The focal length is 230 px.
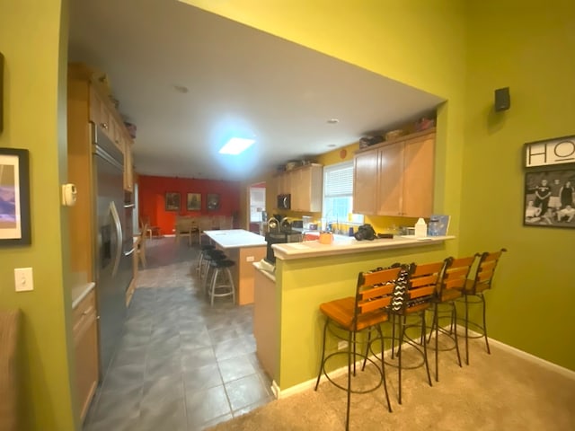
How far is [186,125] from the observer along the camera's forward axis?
3197mm

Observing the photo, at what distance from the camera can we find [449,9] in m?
2.42

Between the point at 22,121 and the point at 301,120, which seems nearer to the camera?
the point at 22,121

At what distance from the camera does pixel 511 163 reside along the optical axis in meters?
2.25

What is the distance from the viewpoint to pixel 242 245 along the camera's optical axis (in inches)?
134

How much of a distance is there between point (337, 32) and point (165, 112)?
2.11 m

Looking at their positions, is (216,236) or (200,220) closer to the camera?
(216,236)

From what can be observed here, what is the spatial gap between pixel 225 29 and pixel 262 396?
2.55 metres

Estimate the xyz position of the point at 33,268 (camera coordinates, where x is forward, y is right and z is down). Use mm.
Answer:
(1087, -1179, 244)

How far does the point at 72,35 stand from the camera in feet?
5.06

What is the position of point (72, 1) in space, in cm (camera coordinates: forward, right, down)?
(131, -121, -120)

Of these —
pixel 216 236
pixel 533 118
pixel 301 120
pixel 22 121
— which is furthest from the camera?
pixel 216 236

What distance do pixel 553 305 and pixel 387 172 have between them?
6.61ft

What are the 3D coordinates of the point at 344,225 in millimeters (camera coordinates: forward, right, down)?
(4418, 1077, 195)

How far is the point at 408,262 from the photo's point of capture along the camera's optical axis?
233cm

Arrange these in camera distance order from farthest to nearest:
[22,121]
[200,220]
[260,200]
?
1. [260,200]
2. [200,220]
3. [22,121]

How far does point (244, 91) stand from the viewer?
2.23 m

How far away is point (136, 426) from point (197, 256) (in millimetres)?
5123

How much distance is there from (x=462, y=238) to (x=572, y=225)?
834mm

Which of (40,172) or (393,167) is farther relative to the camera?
(393,167)

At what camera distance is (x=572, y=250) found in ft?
6.40

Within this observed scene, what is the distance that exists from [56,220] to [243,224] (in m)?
9.27

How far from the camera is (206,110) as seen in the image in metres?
2.70
